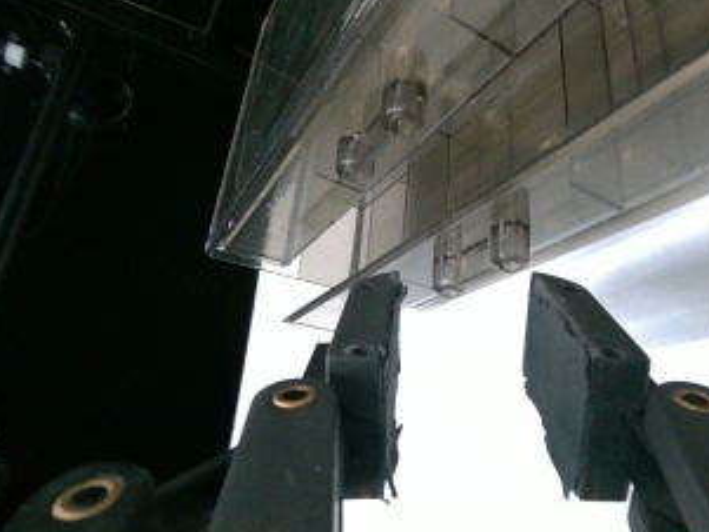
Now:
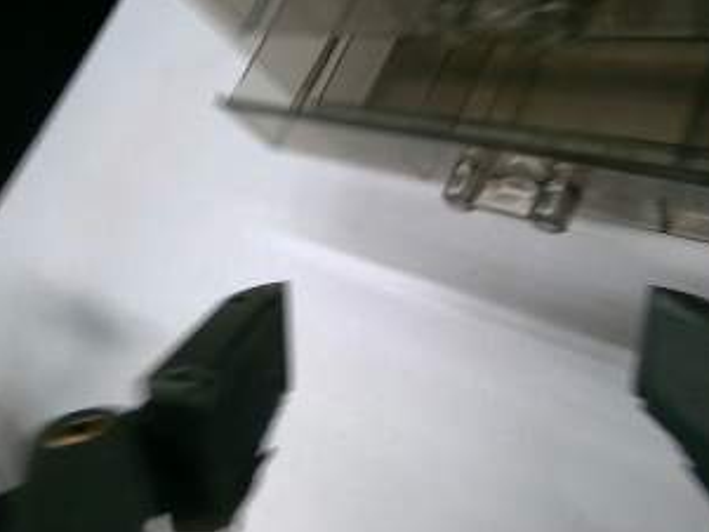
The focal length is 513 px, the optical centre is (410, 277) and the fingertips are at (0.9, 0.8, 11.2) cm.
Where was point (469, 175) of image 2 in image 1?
[447, 263]
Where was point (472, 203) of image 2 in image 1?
[458, 286]
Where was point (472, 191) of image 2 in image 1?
[456, 276]
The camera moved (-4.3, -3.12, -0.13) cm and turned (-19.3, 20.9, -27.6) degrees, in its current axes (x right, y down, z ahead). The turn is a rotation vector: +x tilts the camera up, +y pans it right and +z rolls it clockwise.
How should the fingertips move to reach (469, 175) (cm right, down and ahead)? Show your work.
Same point in image 1: (447, 263)
Lens distortion: small
Without the rotation = (447, 263) rotated by (19.3, -20.9, 27.6) degrees = (305, 56)
Disparity in x = 305 - 469 = -164 px
Pixels from centre = 305 - 410 = -105 px
Depth = (focal length · move right - pixels from centre · move ahead) / disparity = (513 · (-4.3) - (-105) · (-0.13)) / (-164) = (-2205.9 - 13.65) / (-164) = -2219.55 / (-164) = 13.5 cm
Right of the camera = (x - centre x) · depth / focal length = (469 - 410) · 13.5 / 513 = 1.6 cm
Down from the camera = (y - centre y) · depth / focal length = (175 - 277) · 13.5 / 513 = -2.7 cm
From the fingertips = (right, down, depth) - fingertips = (1.6, -2.7, 13.5) - (0.9, 0.8, 11.2) = (0.7, -3.5, 2.3) cm
Between the fingers? no
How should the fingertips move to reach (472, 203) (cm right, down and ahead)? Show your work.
Same point in image 1: (458, 286)
Lens distortion: small
Without the rotation = (458, 286) rotated by (19.3, -20.9, 27.6) degrees = (304, 86)
Disparity in x = 304 - 472 = -168 px
Pixels from centre = 304 - 410 = -106 px
Depth = (focal length · move right - pixels from centre · move ahead) / disparity = (513 · (-4.3) - (-106) · (-0.13)) / (-168) = (-2205.9 - 13.78) / (-168) = -2219.68 / (-168) = 13.2 cm
Right of the camera = (x - centre x) · depth / focal length = (472 - 410) · 13.2 / 513 = 1.6 cm
Down from the camera = (y - centre y) · depth / focal length = (203 - 277) · 13.2 / 513 = -1.9 cm
From the fingertips = (right, down, depth) - fingertips = (1.6, -1.9, 13.2) - (0.9, 0.8, 11.2) = (0.7, -2.7, 2.0) cm
Between the fingers? no
